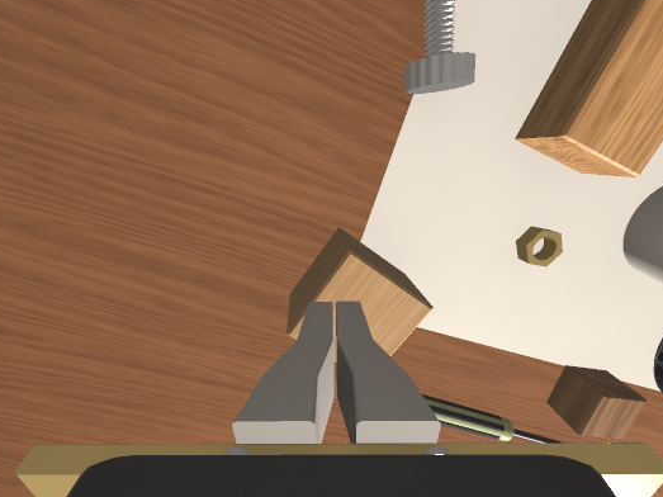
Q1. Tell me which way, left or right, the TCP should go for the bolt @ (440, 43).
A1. right

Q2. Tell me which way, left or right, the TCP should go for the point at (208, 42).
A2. left

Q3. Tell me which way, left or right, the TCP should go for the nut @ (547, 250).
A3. right

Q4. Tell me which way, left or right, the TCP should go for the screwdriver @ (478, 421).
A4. right

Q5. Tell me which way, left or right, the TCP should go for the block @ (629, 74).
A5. right

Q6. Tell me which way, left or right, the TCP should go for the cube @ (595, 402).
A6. right

